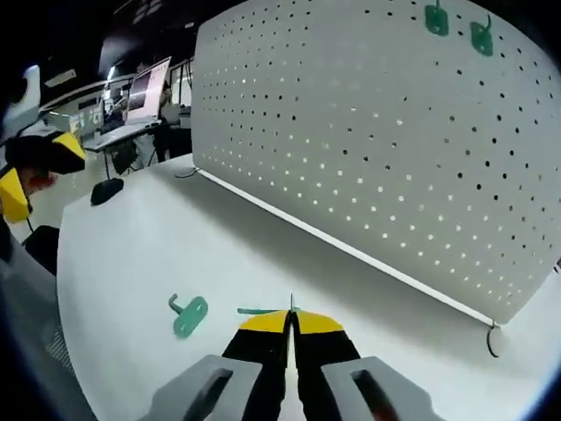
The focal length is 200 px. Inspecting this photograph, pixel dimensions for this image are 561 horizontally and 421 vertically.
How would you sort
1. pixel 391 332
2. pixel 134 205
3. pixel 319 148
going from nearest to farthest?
1. pixel 391 332
2. pixel 319 148
3. pixel 134 205

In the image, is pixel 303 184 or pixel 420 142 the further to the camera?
pixel 303 184

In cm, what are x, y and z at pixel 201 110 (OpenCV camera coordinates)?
(-16.8, -21.3, 35.3)

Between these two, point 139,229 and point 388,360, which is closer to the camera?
point 388,360

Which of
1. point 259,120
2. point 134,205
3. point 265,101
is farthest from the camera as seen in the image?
point 134,205

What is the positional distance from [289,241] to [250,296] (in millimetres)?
102

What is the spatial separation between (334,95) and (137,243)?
322 mm

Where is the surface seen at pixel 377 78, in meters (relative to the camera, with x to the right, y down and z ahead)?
(0.097, -0.137, 0.148)

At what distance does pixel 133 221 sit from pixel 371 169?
0.365m

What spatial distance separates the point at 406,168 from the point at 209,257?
0.811ft

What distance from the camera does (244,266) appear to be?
0.220 m

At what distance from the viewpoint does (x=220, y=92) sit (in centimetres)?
29.9

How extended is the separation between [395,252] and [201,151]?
0.419 m

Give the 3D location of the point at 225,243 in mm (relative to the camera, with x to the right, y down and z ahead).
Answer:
(-73, 44, 251)

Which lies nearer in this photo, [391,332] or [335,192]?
[391,332]

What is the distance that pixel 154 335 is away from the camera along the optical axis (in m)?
0.128

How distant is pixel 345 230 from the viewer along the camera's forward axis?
24.7 centimetres

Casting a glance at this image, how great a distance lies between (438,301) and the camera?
176mm

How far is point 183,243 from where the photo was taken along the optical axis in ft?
0.787

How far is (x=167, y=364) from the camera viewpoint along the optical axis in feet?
0.354

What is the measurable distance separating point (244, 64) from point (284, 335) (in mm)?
338

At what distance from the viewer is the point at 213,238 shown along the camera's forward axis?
0.842ft

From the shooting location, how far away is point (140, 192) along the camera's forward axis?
0.348 metres
